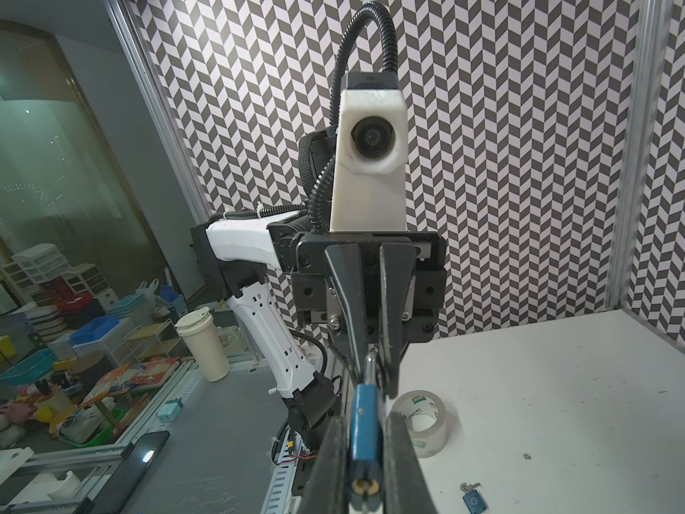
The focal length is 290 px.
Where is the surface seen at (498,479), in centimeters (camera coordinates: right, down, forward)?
(24.6, 33.1, 42.0)

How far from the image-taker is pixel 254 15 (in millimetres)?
605

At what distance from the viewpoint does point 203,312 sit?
0.788 meters

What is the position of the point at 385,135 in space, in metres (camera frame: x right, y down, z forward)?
(0.023, -0.057, 0.147)

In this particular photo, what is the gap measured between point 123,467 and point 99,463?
8.3 centimetres

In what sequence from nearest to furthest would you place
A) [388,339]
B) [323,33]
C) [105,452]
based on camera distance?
[388,339]
[323,33]
[105,452]

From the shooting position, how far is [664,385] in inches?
18.75

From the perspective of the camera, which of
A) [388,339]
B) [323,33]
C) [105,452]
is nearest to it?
[388,339]

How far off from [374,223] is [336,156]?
2.05 inches

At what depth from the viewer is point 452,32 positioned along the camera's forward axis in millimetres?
575

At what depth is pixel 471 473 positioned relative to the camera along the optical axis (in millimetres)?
441

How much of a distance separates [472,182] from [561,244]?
28.1 cm

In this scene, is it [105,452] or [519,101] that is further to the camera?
[105,452]

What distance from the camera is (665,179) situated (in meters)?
0.559

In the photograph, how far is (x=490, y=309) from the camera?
0.774 m

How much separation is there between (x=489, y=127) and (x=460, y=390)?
0.542 meters

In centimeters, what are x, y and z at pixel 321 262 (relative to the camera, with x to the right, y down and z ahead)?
(-1.2, 0.4, 17.9)

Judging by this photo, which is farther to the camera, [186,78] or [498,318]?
[498,318]

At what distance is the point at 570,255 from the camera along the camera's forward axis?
70.2cm

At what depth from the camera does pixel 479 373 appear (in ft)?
2.025

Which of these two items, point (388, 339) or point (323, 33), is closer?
point (388, 339)

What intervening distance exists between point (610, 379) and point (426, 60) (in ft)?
2.290

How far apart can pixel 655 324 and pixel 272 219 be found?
0.875 metres
